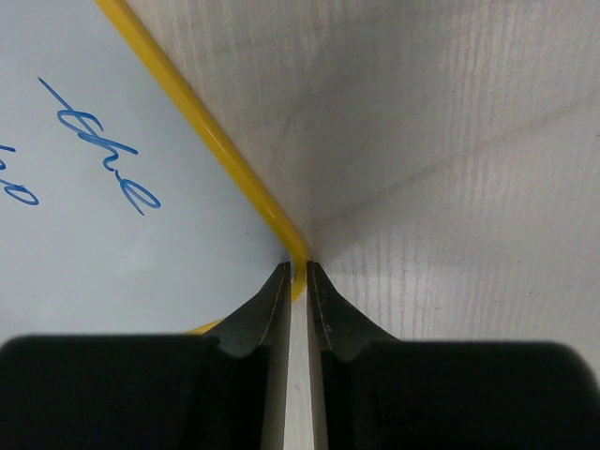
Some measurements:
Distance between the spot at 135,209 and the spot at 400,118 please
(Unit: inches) Approximately 4.4 inches.
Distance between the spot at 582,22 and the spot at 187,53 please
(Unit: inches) Approximately 4.3 inches.
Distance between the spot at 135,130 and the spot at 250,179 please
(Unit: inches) Approximately 1.8 inches.
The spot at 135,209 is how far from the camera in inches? It's roughly 6.1 inches from the lens.
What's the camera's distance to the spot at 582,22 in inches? Estimated at 3.6 inches.
